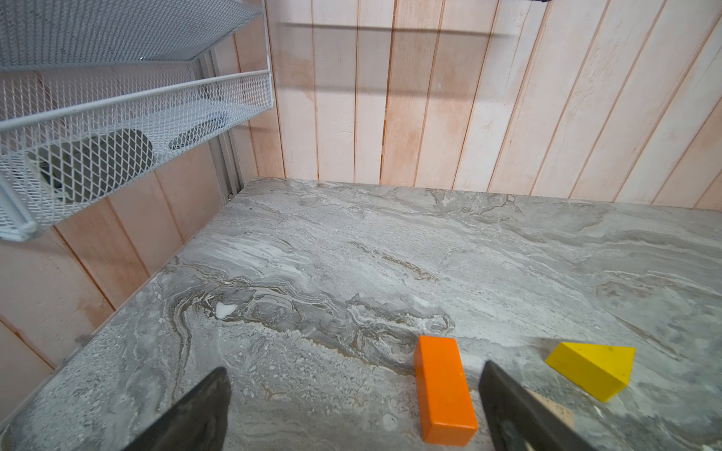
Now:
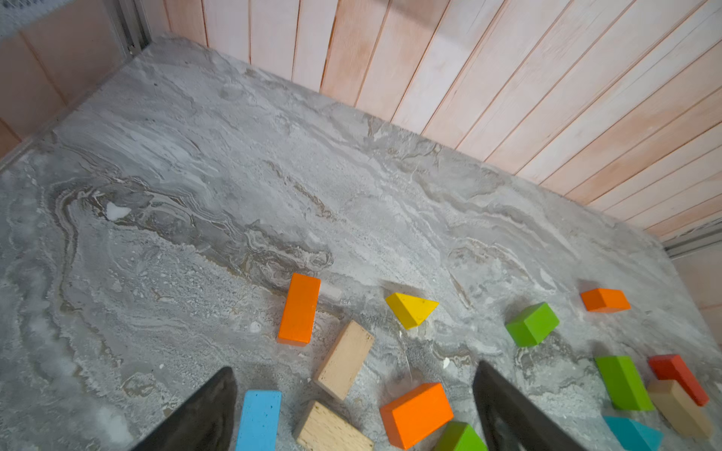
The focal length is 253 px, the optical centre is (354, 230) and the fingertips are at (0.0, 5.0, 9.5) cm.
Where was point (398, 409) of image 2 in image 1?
out of view
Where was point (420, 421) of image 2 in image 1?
out of view
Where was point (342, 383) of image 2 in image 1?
out of view
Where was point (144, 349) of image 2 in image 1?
out of view
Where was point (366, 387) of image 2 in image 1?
out of view
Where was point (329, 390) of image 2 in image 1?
out of view
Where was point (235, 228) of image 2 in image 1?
[336, 306]
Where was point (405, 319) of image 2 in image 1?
[596, 382]
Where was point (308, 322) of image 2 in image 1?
[465, 398]
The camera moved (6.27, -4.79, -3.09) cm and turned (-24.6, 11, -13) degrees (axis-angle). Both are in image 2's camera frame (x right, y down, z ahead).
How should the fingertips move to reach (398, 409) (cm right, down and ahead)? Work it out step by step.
In image 1: out of view, so can't triangulate
Depth ≈ 22.6 cm
Right of the camera ≈ 4.0 cm
Down from the camera ≈ 15.0 cm
From the fingertips = (right, down, depth) - fingertips = (4.0, 15.0, 22.6) - (0.0, 5.0, 9.5) = (4.0, 10.0, 13.1) cm
Between the fingers? no
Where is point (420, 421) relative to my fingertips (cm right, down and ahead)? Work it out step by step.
In image 1: out of view, so can't triangulate
Depth ≈ 22.7 cm
Right of the camera ≈ 5.9 cm
Down from the camera ≈ 16.1 cm
From the fingertips = (right, down, depth) - fingertips = (5.9, 16.1, 22.7) - (0.0, 5.0, 9.5) = (5.9, 11.1, 13.2) cm
Between the fingers? no
